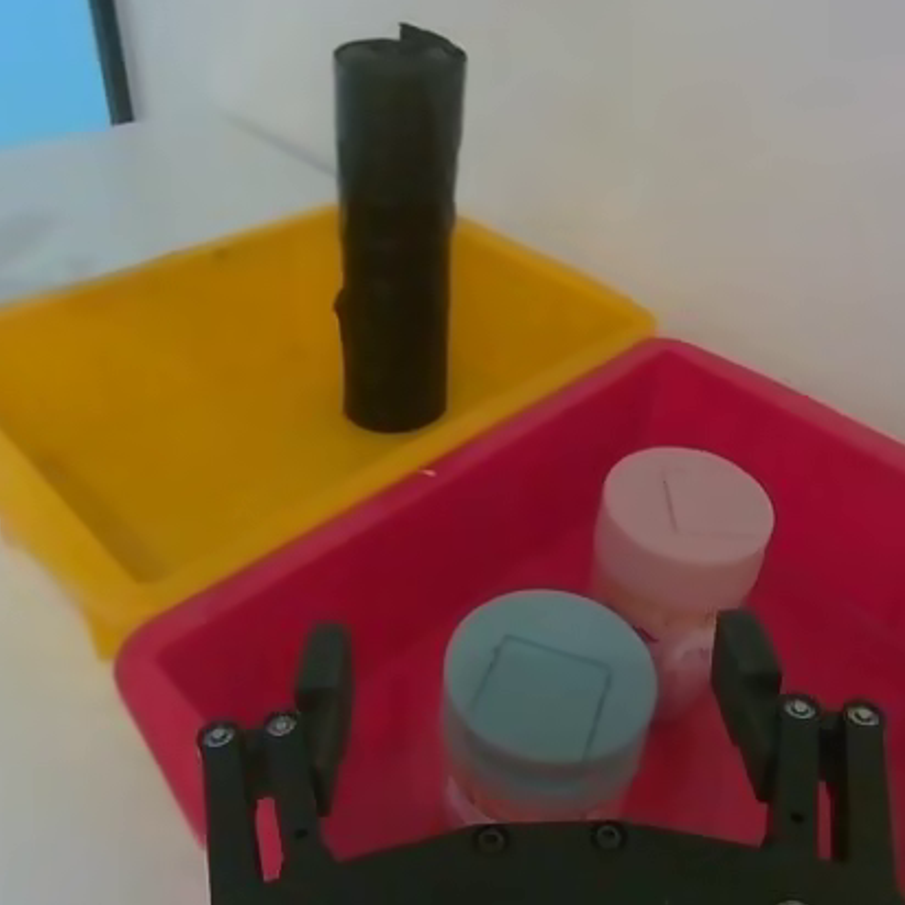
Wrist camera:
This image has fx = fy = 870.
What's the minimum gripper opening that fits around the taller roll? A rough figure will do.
around 4 cm
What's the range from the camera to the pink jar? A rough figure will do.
around 24 cm
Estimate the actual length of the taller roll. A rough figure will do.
around 16 cm
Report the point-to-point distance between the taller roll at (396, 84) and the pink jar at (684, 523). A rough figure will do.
around 17 cm
